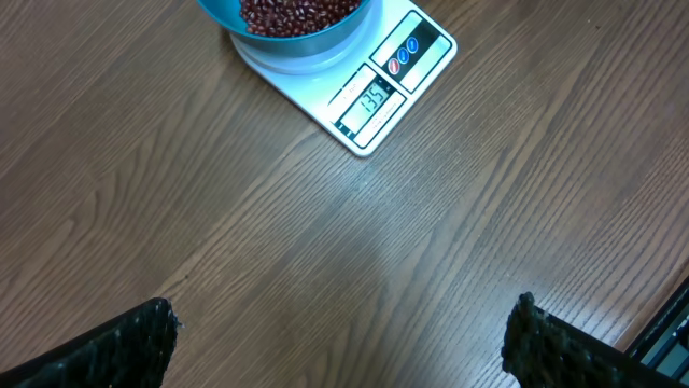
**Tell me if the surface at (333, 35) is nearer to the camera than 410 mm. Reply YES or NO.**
YES

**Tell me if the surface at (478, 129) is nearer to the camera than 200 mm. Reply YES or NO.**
NO

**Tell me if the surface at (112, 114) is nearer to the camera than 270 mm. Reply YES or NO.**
NO

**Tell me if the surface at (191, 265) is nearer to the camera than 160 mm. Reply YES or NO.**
NO

